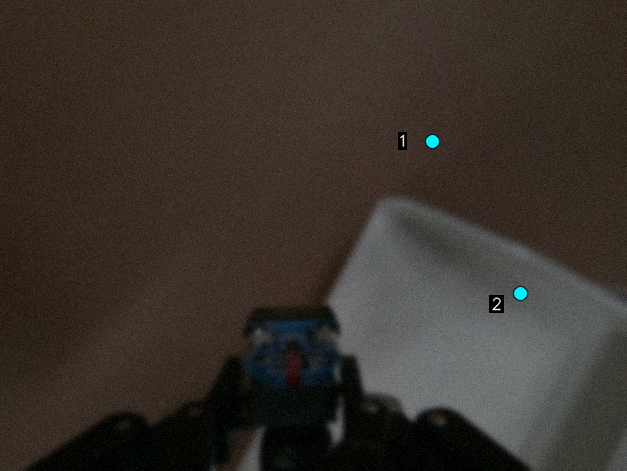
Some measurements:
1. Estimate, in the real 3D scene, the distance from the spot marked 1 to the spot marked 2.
15.1 cm
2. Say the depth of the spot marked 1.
32.3 cm
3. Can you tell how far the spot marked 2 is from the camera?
32.4 cm
